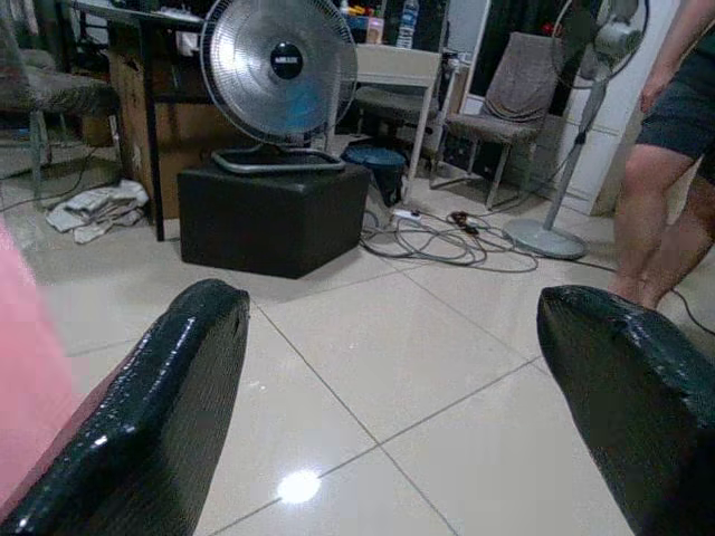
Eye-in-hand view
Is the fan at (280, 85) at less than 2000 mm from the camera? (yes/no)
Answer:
yes
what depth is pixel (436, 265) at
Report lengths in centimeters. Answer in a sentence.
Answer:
Pixel (436, 265) appears at a camera distance of 156.8 cm.
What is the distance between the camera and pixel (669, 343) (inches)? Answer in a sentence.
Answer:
Along the camera's viewing axis, pixel (669, 343) is 2.6 in out.
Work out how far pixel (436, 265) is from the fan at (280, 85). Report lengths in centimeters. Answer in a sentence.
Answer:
From pixel (436, 265) to the fan at (280, 85) it is 75.9 cm.
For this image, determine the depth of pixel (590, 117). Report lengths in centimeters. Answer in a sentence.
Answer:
Seen from the camera, pixel (590, 117) lies at a depth of 166.8 cm.
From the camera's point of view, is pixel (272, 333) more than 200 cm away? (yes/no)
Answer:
no
